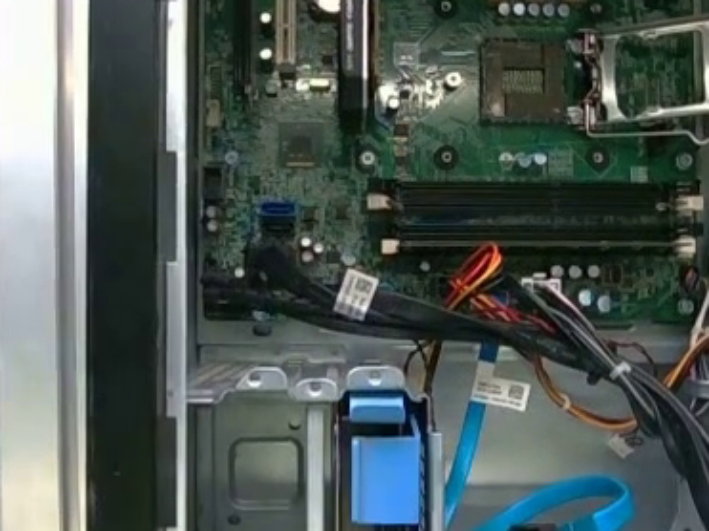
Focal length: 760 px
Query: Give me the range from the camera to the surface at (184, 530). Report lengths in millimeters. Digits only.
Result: 217
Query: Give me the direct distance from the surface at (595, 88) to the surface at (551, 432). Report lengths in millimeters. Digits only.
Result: 173
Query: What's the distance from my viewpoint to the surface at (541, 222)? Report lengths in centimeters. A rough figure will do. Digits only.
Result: 37
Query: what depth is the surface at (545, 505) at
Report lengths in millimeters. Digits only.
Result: 274
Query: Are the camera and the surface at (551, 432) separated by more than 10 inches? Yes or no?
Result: yes
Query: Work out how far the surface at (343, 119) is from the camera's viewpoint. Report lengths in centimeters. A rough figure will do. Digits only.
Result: 32
